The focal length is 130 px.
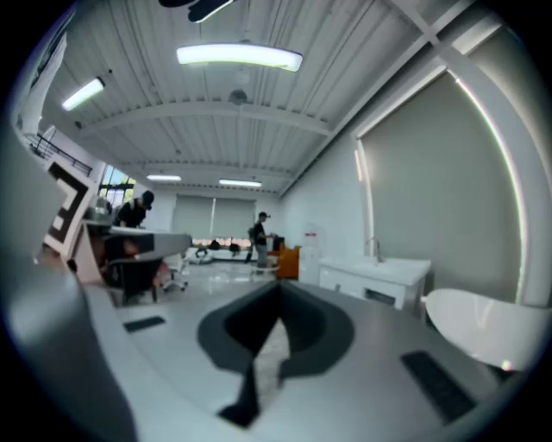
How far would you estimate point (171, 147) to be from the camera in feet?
7.378

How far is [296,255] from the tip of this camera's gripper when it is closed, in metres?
3.001

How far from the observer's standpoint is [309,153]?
2.558 meters

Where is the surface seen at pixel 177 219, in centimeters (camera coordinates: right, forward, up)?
(-398.6, 435.0, -7.9)

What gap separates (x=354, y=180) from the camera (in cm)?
158.8

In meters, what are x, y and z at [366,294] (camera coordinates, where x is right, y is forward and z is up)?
(0.677, 0.794, -0.591)

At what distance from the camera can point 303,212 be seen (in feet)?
10.453

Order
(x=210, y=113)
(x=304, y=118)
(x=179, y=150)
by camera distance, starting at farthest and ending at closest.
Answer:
(x=179, y=150), (x=304, y=118), (x=210, y=113)

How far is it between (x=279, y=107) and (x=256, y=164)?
5.655 ft

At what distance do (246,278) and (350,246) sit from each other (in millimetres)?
2364

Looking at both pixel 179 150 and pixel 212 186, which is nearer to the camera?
pixel 179 150

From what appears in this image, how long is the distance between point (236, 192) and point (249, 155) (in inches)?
94.46

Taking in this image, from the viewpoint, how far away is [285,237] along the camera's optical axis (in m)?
4.616

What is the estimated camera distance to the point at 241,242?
188.97 inches

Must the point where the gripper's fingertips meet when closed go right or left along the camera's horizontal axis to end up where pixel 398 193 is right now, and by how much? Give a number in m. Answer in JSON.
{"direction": "right", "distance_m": 1.302}

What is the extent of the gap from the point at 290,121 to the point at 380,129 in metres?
1.240

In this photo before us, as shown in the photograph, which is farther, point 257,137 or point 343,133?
point 257,137

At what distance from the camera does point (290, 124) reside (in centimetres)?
167.6

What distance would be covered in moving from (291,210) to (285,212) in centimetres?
78.9

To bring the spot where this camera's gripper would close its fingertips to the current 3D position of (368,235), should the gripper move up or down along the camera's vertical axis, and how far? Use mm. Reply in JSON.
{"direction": "down", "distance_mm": 160}

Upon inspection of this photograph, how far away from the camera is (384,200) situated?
127.5 cm

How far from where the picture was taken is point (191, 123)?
1745mm

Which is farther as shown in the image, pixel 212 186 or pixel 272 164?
pixel 212 186

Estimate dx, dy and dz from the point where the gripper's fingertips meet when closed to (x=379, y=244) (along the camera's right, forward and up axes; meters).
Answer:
(1.208, 1.188, -0.268)

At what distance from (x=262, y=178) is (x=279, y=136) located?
1.909 metres

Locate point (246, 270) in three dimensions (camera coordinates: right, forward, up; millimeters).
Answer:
(-927, 3513, -1521)

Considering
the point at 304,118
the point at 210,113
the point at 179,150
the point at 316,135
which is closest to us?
the point at 210,113
